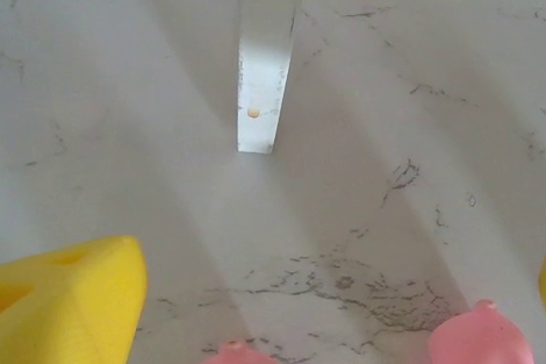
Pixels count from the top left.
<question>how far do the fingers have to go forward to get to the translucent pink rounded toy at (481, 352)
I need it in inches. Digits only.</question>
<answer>0.4</answer>
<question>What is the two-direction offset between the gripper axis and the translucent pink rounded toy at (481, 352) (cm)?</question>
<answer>right 3.9 / down 4.7</answer>
